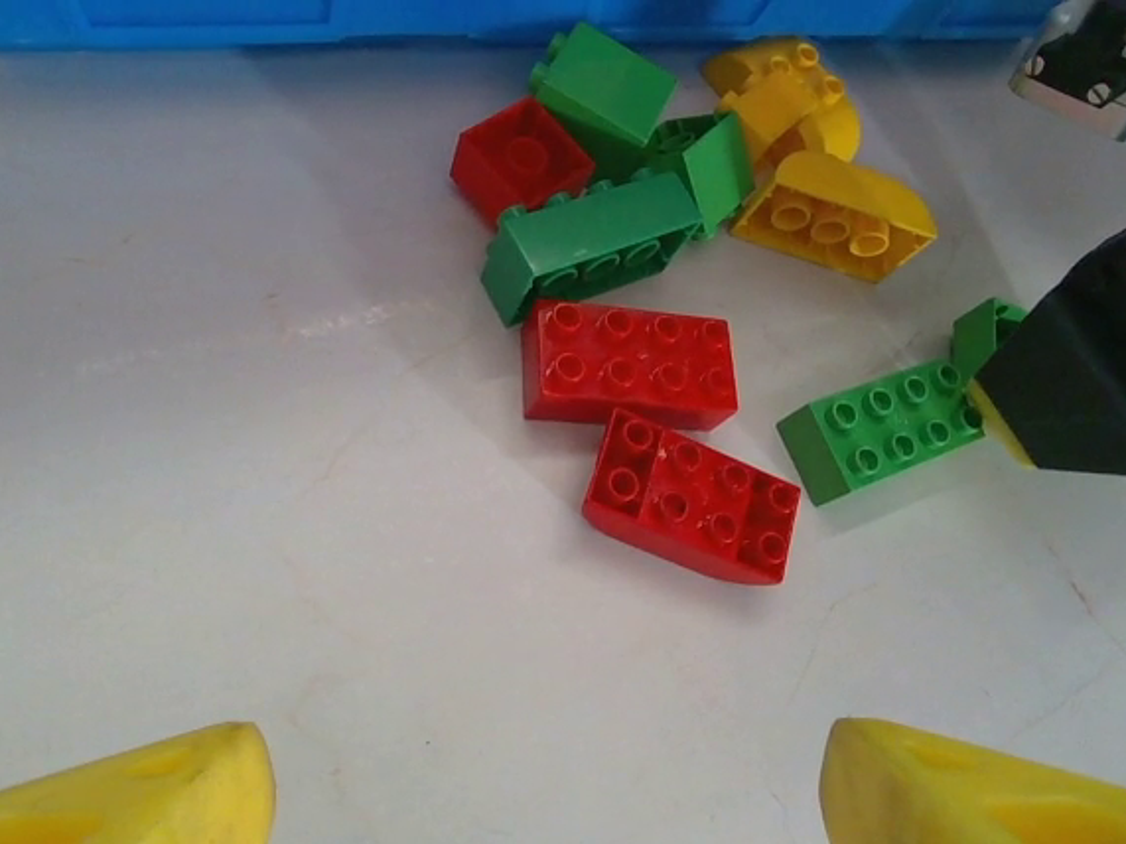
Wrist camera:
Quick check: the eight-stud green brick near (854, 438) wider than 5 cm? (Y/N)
N.

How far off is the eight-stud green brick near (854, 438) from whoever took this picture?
Roughly 24.6 cm.

